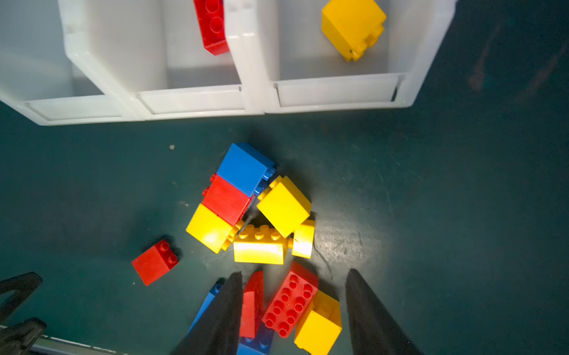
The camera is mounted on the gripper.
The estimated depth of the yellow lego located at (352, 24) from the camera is 15.4 centimetres.
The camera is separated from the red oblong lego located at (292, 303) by 21.9 centimetres.
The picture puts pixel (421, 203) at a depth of 20.0 centimetres.
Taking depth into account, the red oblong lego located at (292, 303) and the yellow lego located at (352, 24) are 24.4 centimetres apart.
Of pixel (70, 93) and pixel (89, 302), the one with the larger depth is pixel (89, 302).
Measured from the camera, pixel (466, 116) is 18.2 centimetres away.
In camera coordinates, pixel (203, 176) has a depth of 23.3 centimetres.
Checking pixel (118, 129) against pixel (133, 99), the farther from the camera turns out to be pixel (118, 129).
